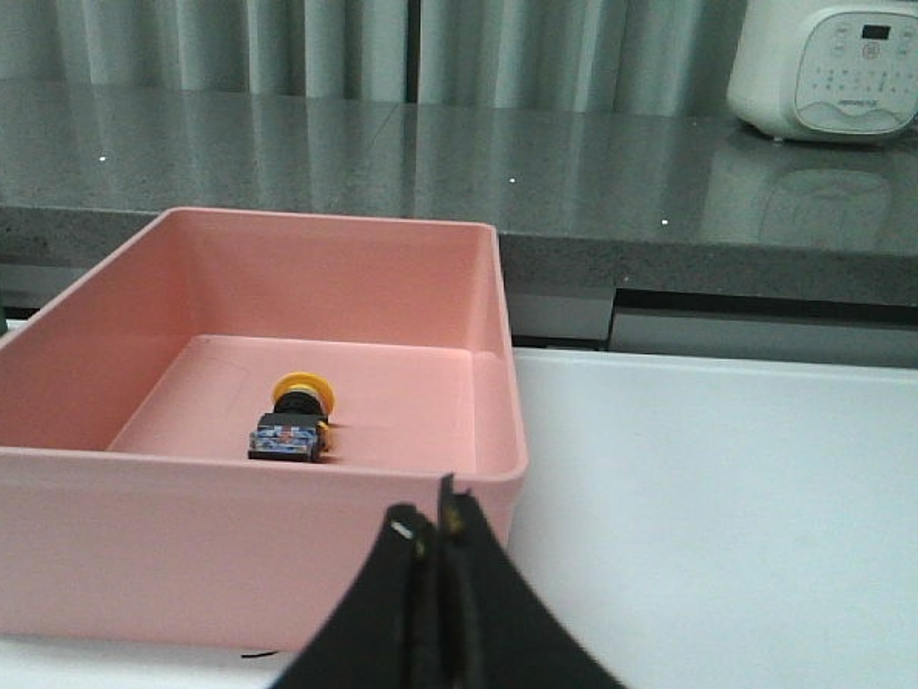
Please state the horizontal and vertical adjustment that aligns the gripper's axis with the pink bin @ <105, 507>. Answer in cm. left by 12 centimetres, down by 8 centimetres
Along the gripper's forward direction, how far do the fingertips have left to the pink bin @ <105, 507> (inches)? 6 inches
